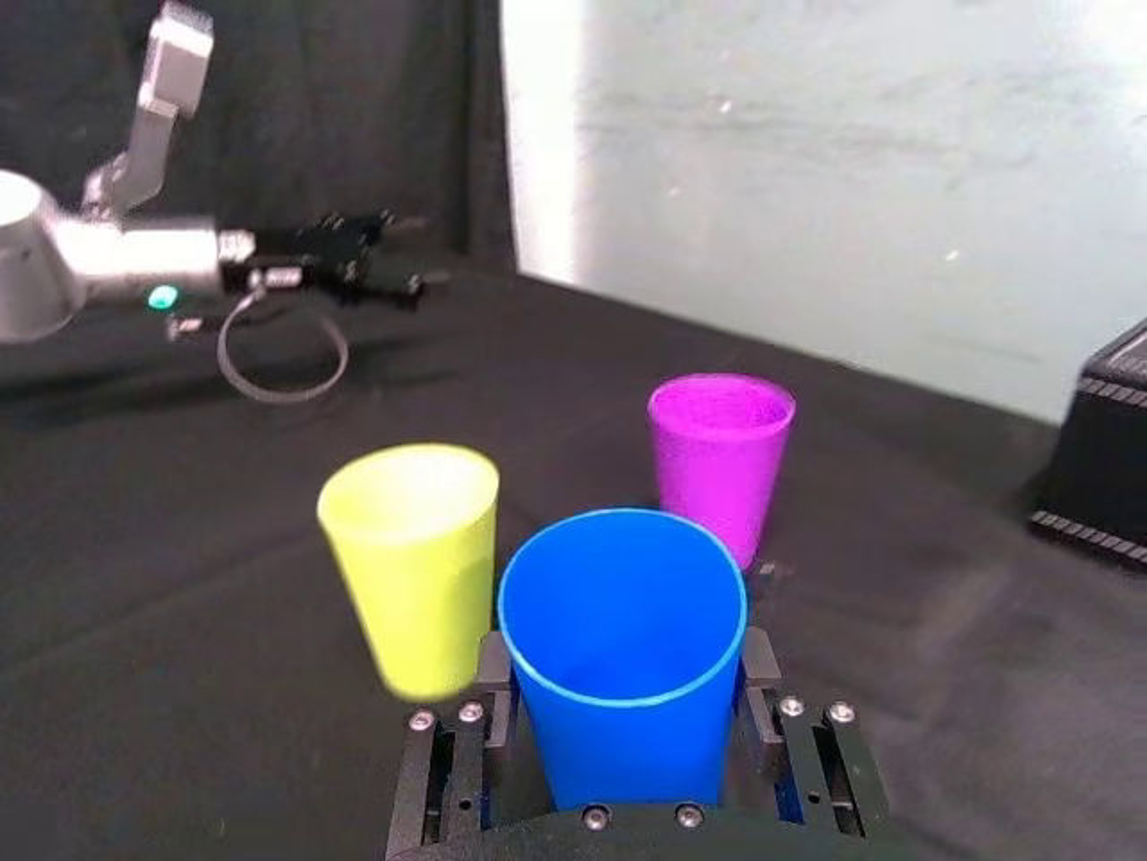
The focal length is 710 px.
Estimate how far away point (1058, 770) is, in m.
0.239
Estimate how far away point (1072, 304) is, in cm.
66.5
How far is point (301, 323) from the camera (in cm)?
69.2
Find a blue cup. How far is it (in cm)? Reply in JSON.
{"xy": [622, 608], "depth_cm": 19.6}
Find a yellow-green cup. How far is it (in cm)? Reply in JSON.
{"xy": [407, 510], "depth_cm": 28.2}
